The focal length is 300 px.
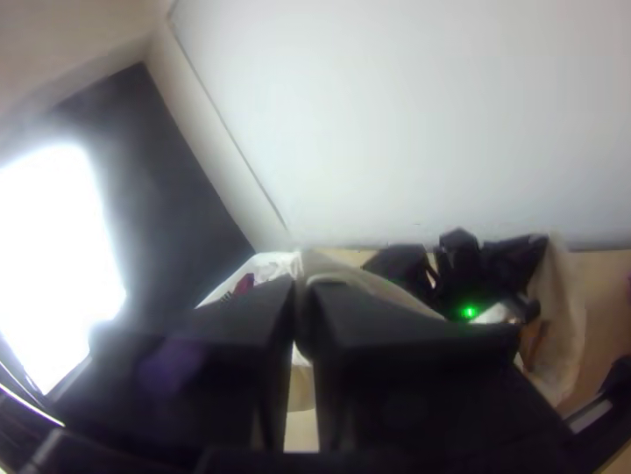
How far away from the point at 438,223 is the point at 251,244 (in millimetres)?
1399

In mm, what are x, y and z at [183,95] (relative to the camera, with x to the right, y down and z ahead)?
(-711, -746, 1376)

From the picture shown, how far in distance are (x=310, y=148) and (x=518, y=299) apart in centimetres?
89.1

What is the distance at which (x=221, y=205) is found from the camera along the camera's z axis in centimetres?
188.7

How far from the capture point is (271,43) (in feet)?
2.671

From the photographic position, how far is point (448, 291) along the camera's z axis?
0.279 metres

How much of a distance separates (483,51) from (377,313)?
2.165ft

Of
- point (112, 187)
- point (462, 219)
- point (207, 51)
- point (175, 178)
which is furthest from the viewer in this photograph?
point (175, 178)

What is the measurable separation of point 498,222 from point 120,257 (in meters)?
1.742

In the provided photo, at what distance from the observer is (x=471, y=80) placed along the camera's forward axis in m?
0.530

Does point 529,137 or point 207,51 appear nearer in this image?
point 529,137

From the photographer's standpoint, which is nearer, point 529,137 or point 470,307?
point 470,307

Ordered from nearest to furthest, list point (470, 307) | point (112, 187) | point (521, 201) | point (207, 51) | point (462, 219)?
point (470, 307) → point (521, 201) → point (462, 219) → point (207, 51) → point (112, 187)

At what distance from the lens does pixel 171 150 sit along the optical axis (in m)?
1.635

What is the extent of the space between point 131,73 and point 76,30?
53.4cm

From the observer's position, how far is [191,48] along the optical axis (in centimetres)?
108.5

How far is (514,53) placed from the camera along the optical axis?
422mm

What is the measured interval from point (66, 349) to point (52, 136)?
116.0 cm

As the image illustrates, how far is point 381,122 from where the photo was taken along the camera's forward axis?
767 mm

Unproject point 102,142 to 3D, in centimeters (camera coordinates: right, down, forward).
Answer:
(-120.9, -49.8, 132.8)

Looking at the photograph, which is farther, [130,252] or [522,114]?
[130,252]

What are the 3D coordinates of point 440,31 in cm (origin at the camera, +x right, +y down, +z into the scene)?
(27.7, -43.2, 49.5)

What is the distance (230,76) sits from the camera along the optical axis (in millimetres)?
1044
